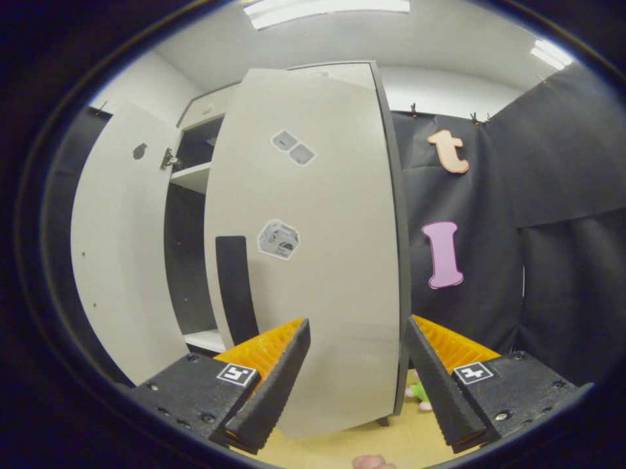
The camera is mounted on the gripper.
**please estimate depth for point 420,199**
747 millimetres

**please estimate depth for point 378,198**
286 millimetres

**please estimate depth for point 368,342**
270 millimetres

